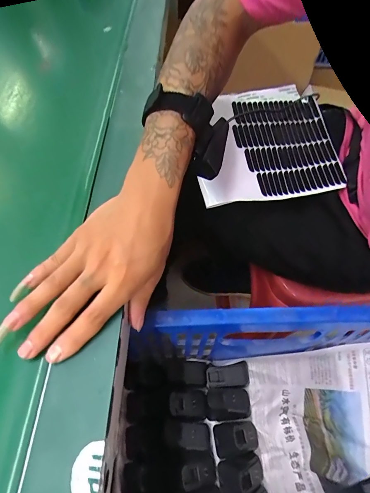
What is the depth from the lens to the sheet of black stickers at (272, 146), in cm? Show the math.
Opposite edges: (197, 177), (338, 156)
Real size across the view ≈ 21.3 cm
Size in the image = sqrt((338 - 197)^2 + (177 - 156)^2) = 143 px
Focal length ≈ 310 px
Depth = focal length * real size / size in the image = 310 * 21.3 / 143 = 46.2 cm
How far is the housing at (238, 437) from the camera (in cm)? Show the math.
Opposite edges: (215, 442), (257, 435)
Real size across the view ≈ 6.4 cm
Size in the image = sqrt((257 - 215)^2 + (442 - 435)^2) = 43 px
Depth = focal length * real size / size in the image = 310 * 6.4 / 43 = 46.1 cm
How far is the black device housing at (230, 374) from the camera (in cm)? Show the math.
Opposite edges: (206, 375), (248, 374)
Real size across the view ≈ 6.9 cm
Size in the image = sqrt((248 - 206)^2 + (375 - 374)^2) = 42 px
Depth = focal length * real size / size in the image = 310 * 6.9 / 42 = 50.9 cm
